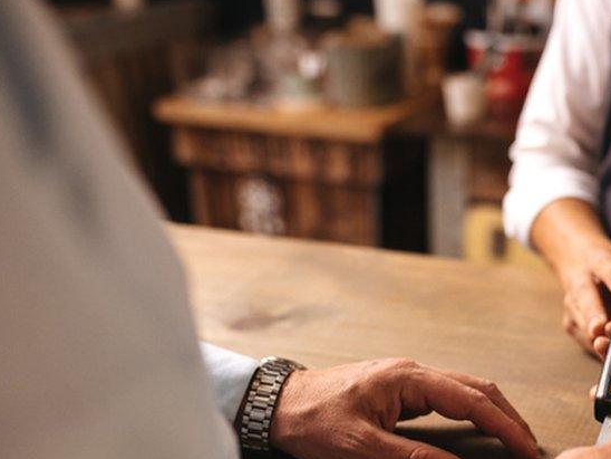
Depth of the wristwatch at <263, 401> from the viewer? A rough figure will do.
997 millimetres

